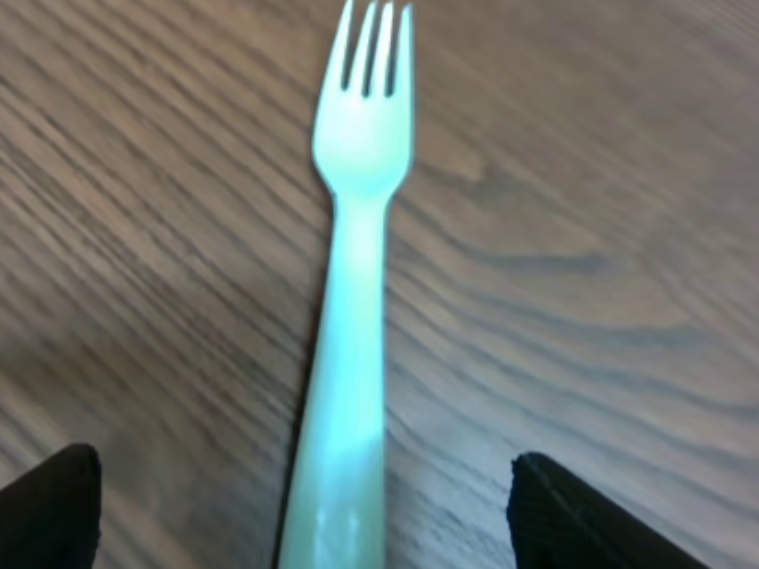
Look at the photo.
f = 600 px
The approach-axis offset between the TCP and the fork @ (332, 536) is 0.6 inches.
